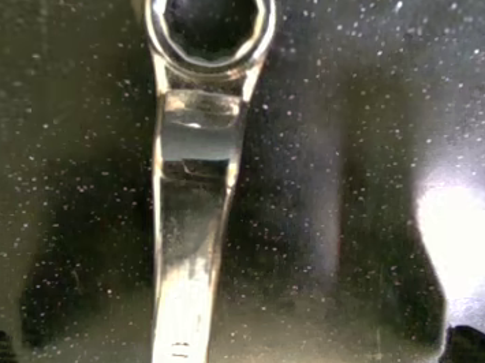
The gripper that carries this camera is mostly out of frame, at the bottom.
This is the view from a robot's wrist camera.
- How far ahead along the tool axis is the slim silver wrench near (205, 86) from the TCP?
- Around 0.5 inches to go.
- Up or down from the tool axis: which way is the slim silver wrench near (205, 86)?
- Go up.
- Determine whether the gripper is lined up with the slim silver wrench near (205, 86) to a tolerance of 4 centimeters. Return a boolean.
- false
